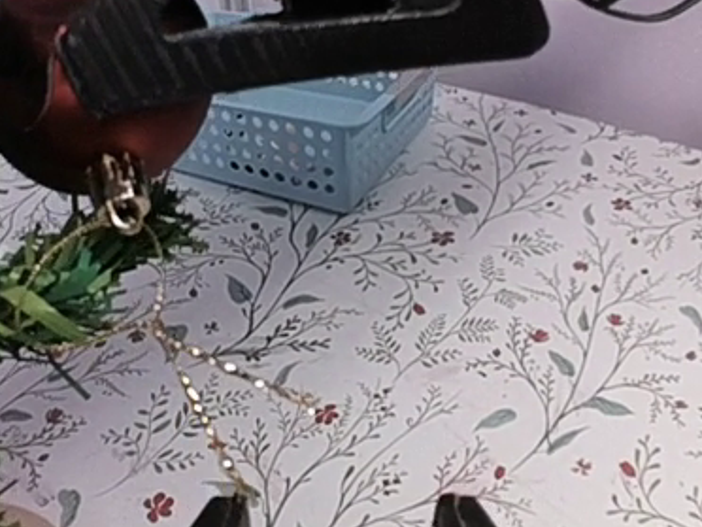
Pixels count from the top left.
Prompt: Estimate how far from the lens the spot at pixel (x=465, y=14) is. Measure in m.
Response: The distance from the camera to the spot at pixel (x=465, y=14) is 0.102 m.

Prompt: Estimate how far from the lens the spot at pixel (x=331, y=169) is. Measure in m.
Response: The distance from the camera to the spot at pixel (x=331, y=169) is 0.477 m.

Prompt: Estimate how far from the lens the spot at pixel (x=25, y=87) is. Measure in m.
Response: The distance from the camera to the spot at pixel (x=25, y=87) is 0.095 m.

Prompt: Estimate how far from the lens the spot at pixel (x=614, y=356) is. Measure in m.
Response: The distance from the camera to the spot at pixel (x=614, y=356) is 0.377 m.

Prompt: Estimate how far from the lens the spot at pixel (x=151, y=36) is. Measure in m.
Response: The distance from the camera to the spot at pixel (x=151, y=36) is 0.091 m.

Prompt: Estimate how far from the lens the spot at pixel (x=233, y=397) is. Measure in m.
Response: The distance from the camera to the spot at pixel (x=233, y=397) is 0.362 m.

